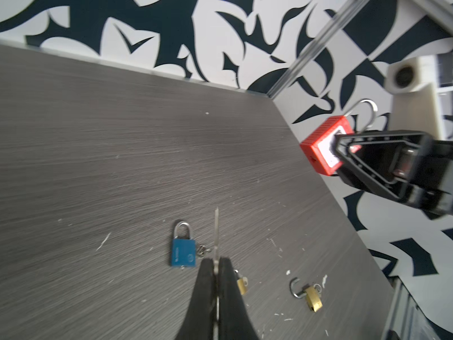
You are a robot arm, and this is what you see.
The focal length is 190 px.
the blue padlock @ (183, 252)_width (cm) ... 3.5
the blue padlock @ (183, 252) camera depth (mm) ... 280
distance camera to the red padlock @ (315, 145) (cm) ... 18.6
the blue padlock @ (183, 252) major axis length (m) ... 0.065
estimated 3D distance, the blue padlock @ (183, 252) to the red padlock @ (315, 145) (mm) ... 221
